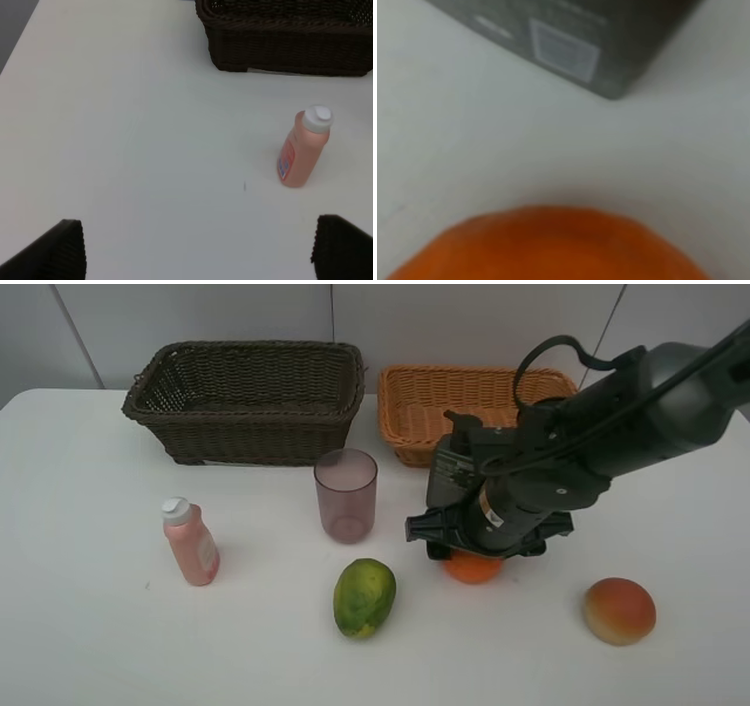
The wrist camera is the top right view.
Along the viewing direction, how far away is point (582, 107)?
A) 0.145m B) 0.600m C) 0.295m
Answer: A)
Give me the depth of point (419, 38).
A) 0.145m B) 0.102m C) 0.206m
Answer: A)
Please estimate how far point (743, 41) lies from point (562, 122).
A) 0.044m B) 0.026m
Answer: A)
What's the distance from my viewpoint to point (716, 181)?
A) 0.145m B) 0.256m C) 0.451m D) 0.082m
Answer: A)
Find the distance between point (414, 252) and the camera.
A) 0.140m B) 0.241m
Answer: A)
